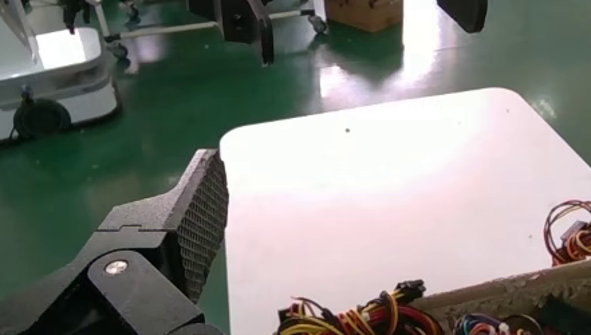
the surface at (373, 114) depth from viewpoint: 1040 mm
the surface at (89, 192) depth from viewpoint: 2122 mm
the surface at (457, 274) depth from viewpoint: 713 mm
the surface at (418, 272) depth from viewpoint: 725 mm
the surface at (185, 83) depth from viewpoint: 2689 mm
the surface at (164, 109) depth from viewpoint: 2529 mm
